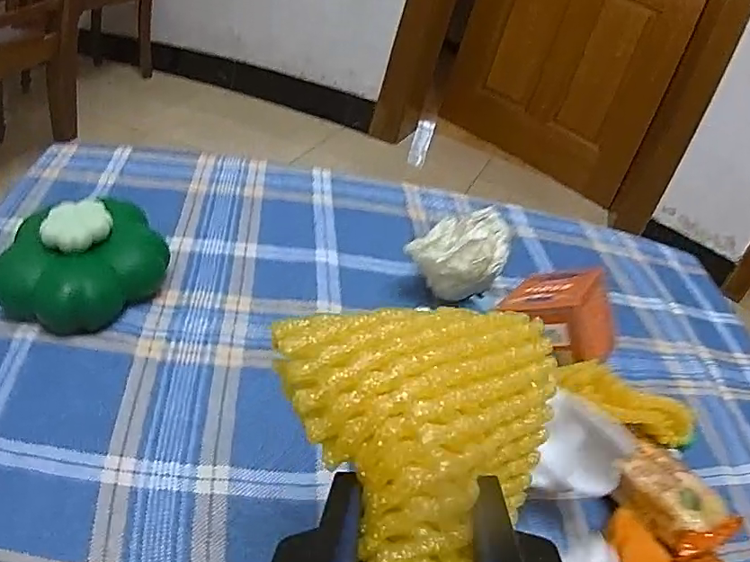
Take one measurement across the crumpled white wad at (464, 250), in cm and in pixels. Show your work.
True size ≈ 4.7 cm
Opposite edges: (444, 217), (488, 289)
Size in pixels = √((488 − 444)² + (289 − 217)²) = 84 px
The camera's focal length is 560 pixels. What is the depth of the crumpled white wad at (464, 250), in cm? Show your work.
Depth = focal length × true size ÷ size in pixels = 560 × 4.7 ÷ 84 = 31.3 cm
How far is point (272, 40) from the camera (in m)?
1.697
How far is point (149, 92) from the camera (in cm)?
171.6
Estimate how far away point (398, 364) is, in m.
0.130
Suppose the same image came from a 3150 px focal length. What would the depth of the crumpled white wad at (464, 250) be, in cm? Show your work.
Depth = focal length × true size ÷ size in pixels = 3150 × 4.7 ÷ 84 = 176.2 cm
